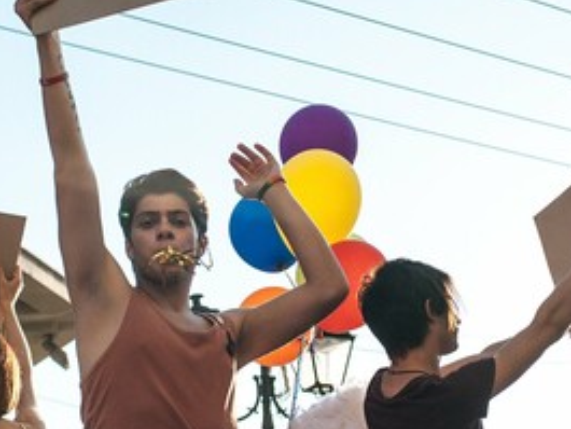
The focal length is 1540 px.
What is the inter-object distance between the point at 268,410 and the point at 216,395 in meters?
7.36

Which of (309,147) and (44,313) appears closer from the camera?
(309,147)

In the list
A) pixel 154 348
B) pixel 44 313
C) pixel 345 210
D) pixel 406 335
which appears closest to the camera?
pixel 154 348

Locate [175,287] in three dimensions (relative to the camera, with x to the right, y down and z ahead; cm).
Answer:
(-24, 16, 342)

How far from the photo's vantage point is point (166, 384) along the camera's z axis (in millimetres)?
3238

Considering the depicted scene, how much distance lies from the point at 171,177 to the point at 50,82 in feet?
1.10

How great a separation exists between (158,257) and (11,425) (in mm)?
1173

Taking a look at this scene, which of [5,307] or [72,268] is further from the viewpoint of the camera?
[5,307]

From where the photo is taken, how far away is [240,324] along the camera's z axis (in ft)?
11.2

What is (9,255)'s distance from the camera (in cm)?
456

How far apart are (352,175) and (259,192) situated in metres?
4.00

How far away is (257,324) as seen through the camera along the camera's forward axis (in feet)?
11.2

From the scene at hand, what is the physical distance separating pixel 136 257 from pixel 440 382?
87cm

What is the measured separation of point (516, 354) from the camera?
376 centimetres

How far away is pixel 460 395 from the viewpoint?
149 inches

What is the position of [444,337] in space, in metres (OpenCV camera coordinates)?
(0.42, 0.32, 4.01)

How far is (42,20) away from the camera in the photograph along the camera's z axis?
11.8 ft

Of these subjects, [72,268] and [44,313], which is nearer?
[72,268]

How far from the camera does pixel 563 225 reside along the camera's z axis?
14.1 feet

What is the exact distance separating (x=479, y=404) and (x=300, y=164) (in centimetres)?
380

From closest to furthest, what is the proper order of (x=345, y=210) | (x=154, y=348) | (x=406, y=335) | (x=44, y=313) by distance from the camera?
(x=154, y=348)
(x=406, y=335)
(x=345, y=210)
(x=44, y=313)

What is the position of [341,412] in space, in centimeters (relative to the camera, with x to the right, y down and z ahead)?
(18, 66, 507)

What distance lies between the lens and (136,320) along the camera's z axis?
10.8 ft
